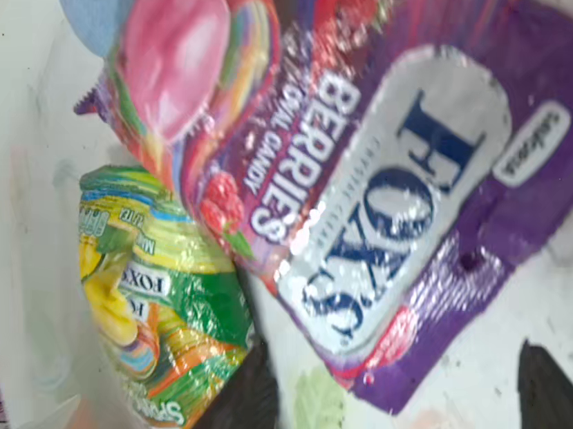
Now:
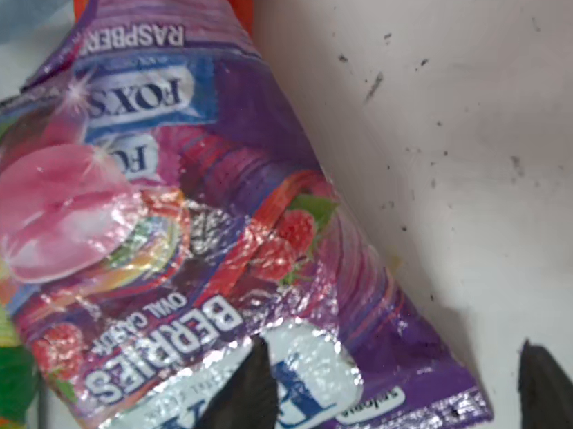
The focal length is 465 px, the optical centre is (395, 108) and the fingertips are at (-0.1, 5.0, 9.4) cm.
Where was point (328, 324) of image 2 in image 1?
[438, 38]
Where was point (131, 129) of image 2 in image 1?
out of view
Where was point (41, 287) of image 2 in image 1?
[186, 139]
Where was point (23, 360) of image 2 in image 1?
[227, 285]
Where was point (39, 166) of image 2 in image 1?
[144, 16]
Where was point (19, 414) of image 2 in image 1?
[241, 340]
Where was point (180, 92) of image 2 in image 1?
out of view
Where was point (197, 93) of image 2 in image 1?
out of view
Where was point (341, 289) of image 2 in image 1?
out of view
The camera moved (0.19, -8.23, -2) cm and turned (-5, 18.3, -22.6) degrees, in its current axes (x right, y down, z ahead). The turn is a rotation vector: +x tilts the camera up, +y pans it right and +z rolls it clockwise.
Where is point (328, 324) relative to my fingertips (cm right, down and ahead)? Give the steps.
Match in image 1: (438, 38)
Lens distortion: small
With the camera's turn undone = (438, 38) rotated by (5, -18.3, 22.6) degrees = (324, -11)
Disparity in y = -11 - 324 = -335 px
Pixels from centre = -11 - 108 = -119 px
Depth = (focal length * move down - pixels from centre * move ahead) / disparity = (465 * (-8.23) - (-119) * (-2)) / (-335) = (-3826.95 - 238) / (-335) = -4064.95 / (-335) = 12.1 cm
Right of the camera ≈ -1.7 cm
Down from the camera ≈ 5.2 cm
From the fingertips = (right, down, depth) - fingertips = (-1.7, 5.2, 12.1) - (-0.1, 5.0, 9.4) = (-1.6, 0.2, 2.7) cm
If I closed now, would that point be between the fingertips? no
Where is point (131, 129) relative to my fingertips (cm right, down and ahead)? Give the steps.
Match in image 1: out of view, so can't triangulate
Depth ≈ 12.2 cm
Right of the camera = (x - centre x) * depth / focal length = (131 - 395) * 12.2 / 465 = -6.9 cm
Down from the camera = (y - centre y) * depth / focal length = (129 - 108) * 12.2 / 465 = 0.6 cm
From the fingertips = (right, down, depth) - fingertips = (-6.9, 0.6, 12.2) - (-0.1, 5.0, 9.4) = (-6.8, -4.4, 2.8) cm
If I closed now, would that point be between the fingertips? no
